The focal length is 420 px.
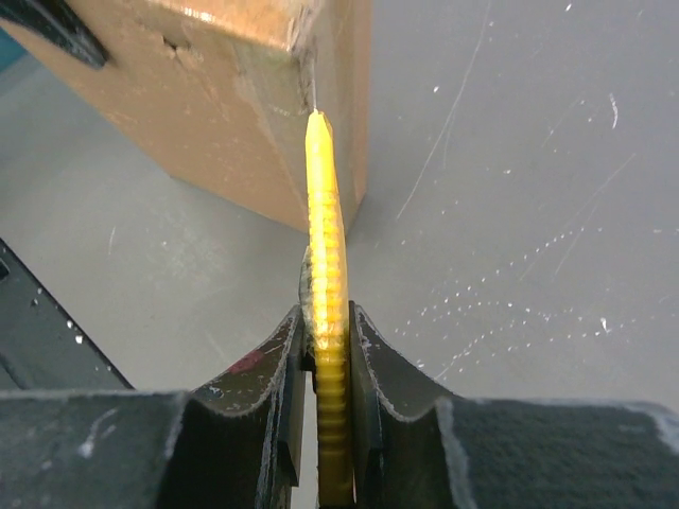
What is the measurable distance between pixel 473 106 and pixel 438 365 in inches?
10.25

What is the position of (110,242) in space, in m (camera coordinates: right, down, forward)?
(-0.213, -0.015, 0.384)

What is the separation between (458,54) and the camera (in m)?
0.44

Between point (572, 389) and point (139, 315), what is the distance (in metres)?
0.38

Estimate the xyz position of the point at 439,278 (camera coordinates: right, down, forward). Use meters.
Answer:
(0.089, 0.018, 0.370)

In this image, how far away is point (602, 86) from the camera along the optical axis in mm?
426

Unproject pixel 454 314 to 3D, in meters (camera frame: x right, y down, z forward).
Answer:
(0.100, 0.049, 0.361)

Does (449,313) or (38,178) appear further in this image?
(38,178)

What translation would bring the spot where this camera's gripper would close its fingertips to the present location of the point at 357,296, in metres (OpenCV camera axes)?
(0.019, 0.014, 0.218)

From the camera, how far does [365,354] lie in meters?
0.11

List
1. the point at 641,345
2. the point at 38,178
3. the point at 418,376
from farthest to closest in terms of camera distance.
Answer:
the point at 38,178, the point at 641,345, the point at 418,376

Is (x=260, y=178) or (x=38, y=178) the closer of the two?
(x=260, y=178)

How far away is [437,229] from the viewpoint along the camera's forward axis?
1.258 ft

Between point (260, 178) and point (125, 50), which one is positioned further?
point (260, 178)

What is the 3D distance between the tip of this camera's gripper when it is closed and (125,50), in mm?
156

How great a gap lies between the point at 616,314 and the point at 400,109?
0.28m

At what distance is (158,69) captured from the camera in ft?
0.64

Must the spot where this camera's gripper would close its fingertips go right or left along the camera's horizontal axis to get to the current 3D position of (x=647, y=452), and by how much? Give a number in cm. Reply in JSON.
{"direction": "right", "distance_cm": 2.8}

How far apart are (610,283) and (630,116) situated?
18.2 centimetres

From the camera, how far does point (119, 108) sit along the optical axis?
27.0 centimetres

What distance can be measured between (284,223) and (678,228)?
36.3cm

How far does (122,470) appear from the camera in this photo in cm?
2.9

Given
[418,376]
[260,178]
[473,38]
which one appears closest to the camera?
[418,376]

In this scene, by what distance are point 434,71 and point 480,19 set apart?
8.9 cm

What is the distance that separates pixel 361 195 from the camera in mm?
376

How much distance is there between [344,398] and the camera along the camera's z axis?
0.11 meters

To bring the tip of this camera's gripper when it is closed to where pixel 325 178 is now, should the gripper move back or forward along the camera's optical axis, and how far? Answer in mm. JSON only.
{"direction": "back", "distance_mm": 38}
